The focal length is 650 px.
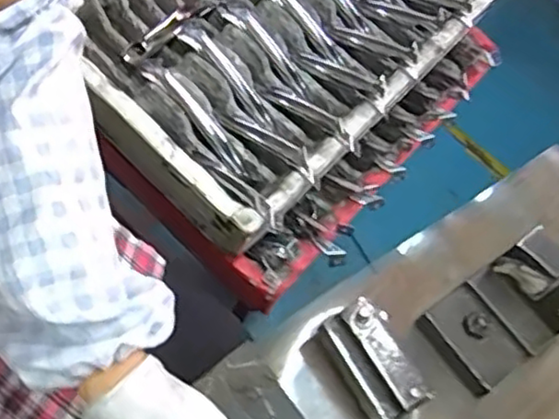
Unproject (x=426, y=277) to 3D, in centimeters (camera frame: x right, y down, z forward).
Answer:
(10.9, 4.8, 53.2)

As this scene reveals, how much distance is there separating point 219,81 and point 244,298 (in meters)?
0.26

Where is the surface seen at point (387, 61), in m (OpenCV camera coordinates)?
(0.130, -0.184, 0.802)

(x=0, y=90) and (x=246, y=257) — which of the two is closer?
(x=0, y=90)

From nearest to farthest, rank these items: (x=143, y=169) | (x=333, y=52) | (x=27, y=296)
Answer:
(x=27, y=296) → (x=143, y=169) → (x=333, y=52)

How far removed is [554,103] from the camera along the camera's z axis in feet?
6.31

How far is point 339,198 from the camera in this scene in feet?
2.81

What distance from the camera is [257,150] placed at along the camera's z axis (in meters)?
0.74

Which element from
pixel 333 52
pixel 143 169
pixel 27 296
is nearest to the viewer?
pixel 27 296

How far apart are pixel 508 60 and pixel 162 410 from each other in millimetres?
1872

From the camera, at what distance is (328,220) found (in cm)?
81.1

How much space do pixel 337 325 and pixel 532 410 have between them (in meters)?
0.15

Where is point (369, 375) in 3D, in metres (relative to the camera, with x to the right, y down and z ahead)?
(0.054, 0.102, 0.452)

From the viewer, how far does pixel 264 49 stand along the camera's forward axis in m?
0.76

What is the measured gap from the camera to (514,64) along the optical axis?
198.9cm

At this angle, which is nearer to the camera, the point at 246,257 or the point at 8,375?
the point at 8,375

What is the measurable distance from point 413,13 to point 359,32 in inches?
2.71

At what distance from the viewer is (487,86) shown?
2.05m

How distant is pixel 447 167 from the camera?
57.68 inches

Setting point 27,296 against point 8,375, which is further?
point 8,375

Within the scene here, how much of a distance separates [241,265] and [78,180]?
1.239 ft

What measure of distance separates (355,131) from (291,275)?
0.586ft

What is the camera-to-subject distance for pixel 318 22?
0.82 meters
